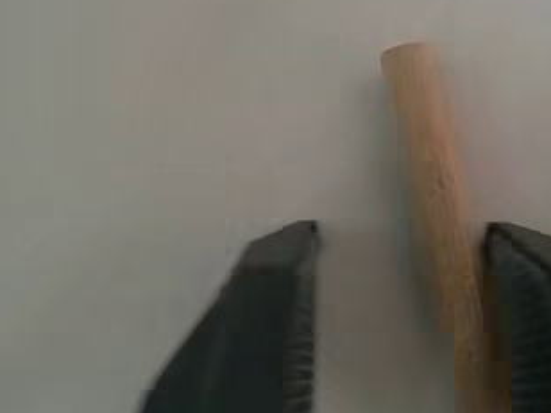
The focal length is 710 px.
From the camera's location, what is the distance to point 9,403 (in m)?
0.099

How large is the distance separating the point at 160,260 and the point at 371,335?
3.2cm

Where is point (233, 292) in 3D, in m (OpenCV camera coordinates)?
(-0.004, 0.009, 0.075)

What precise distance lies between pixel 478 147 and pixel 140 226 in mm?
51

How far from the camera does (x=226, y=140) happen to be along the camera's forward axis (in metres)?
0.107

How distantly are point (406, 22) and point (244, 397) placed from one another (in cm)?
6.8

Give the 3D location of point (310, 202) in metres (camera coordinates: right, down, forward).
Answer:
(0.005, 0.000, 0.103)

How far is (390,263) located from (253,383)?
0.041 meters

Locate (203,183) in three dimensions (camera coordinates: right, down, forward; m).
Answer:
(-0.010, -0.003, 0.106)

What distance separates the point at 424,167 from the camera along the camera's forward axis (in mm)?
98

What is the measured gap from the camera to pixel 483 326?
9.1 cm

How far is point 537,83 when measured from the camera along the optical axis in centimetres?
10.3

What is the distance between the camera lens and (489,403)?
0.287 ft

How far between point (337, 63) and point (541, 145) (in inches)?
1.29

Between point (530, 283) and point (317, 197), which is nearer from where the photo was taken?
point (530, 283)

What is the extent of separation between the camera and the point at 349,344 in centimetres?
9.8

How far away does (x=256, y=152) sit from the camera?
106mm

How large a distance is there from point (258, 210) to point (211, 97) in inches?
0.76

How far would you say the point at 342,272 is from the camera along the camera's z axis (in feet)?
0.330
